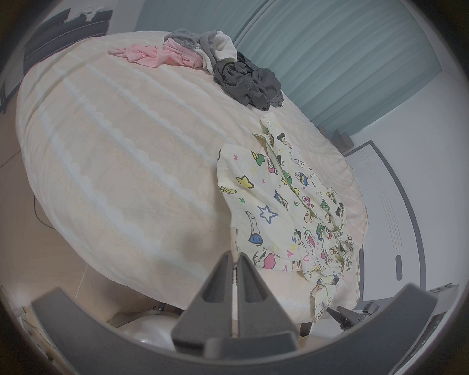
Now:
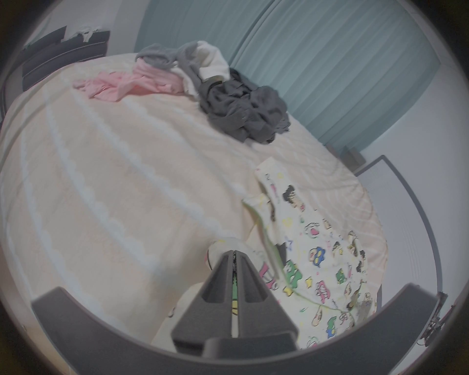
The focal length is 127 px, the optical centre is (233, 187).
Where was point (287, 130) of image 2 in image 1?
[280, 105]
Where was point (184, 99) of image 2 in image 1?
[202, 72]
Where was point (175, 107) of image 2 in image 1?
[198, 77]
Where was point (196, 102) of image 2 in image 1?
[211, 76]
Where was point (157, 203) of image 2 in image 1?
[200, 124]
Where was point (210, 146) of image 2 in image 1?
[225, 104]
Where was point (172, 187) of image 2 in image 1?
[207, 119]
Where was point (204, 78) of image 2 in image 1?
[219, 58]
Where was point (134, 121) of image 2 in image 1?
[174, 81]
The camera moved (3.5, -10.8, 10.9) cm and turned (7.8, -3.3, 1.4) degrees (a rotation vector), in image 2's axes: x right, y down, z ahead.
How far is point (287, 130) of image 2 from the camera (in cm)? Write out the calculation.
Match in image 1: (280, 105)
Lens distortion: too large to triangulate
Estimated depth ≈ 53.6 cm
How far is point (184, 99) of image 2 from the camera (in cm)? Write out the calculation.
Match in image 1: (202, 72)
Lens distortion: too large to triangulate
Estimated depth ≈ 27.6 cm
